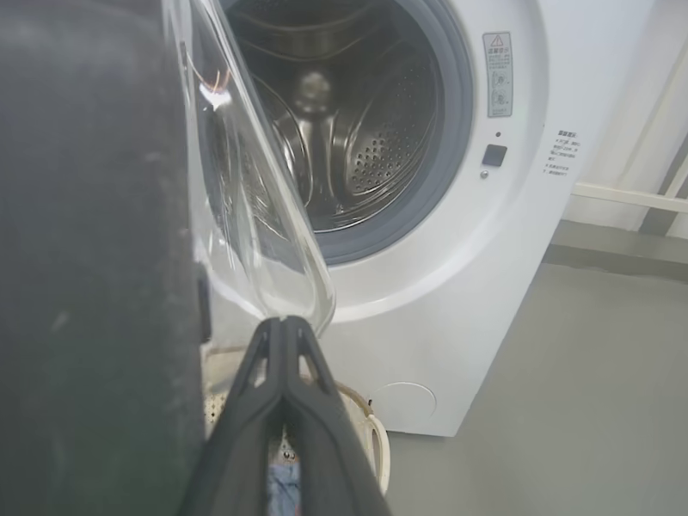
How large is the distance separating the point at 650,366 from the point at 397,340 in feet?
2.455

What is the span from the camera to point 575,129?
0.460 m

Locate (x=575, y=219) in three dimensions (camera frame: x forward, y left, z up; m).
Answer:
(1.535, -0.781, 0.130)

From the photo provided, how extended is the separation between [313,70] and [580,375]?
2.627 ft

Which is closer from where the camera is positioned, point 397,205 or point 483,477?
point 397,205

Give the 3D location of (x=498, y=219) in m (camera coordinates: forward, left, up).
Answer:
(0.513, -0.176, 0.044)

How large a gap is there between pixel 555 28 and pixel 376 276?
0.318 meters

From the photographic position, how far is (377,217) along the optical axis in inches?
20.65

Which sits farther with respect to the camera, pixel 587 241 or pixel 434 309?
pixel 587 241

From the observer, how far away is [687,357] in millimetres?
1072

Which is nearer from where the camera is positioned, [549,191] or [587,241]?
[549,191]

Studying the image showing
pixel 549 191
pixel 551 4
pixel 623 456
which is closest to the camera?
pixel 551 4

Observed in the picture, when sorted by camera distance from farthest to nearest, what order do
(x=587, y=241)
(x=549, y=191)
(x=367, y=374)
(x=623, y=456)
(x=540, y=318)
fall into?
(x=587, y=241) > (x=540, y=318) > (x=623, y=456) > (x=367, y=374) > (x=549, y=191)

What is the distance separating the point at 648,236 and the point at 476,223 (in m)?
1.339

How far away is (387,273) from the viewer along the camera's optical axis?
552mm

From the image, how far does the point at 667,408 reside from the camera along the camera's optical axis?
892 mm

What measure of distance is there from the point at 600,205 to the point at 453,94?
129.8cm

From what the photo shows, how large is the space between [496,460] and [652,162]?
3.867 feet

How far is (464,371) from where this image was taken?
0.615 meters

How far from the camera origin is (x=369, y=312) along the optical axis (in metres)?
0.563

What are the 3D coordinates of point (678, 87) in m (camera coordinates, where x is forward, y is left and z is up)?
(1.274, -0.942, 0.484)

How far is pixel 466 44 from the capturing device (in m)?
0.422

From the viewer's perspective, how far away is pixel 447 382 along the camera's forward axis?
0.624m
